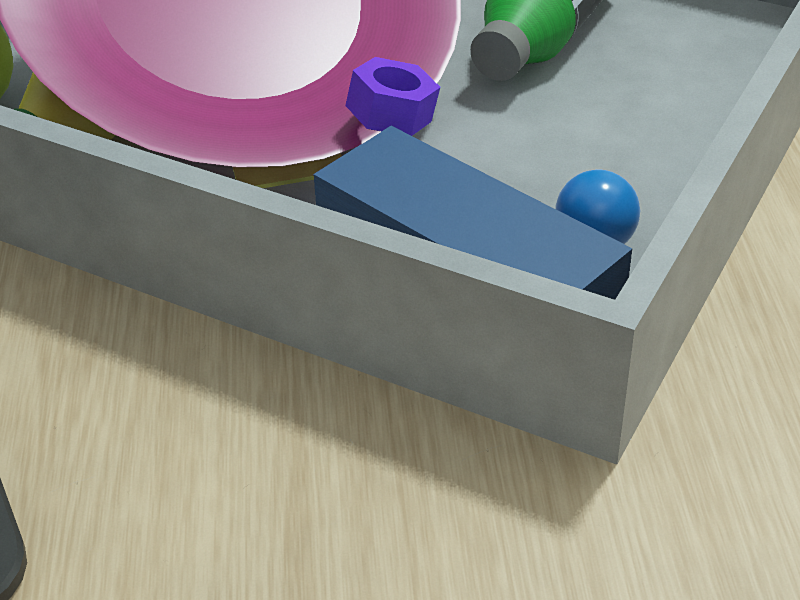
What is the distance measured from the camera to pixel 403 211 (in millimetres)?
602

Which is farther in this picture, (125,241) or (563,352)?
(125,241)

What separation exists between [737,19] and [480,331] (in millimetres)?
363

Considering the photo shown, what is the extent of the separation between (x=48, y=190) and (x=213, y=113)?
3.92 inches

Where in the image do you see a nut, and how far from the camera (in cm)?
(392, 95), 65.3 cm

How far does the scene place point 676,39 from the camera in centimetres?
79.1

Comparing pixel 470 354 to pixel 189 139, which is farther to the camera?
pixel 189 139

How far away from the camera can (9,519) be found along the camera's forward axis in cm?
52.3

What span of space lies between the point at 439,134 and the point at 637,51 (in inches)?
5.57

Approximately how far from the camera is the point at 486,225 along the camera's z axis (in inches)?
23.34

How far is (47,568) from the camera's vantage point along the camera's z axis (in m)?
0.52

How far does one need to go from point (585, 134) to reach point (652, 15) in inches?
5.29

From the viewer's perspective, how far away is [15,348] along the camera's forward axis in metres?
0.61

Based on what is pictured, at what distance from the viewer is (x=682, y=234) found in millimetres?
542

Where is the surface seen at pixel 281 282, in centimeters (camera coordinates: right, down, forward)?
(-5.1, -0.8, 58.3)

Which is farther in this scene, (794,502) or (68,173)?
(68,173)

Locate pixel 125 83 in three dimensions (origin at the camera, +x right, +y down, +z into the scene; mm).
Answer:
(-138, -109, 678)

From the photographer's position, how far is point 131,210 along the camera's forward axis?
0.60m
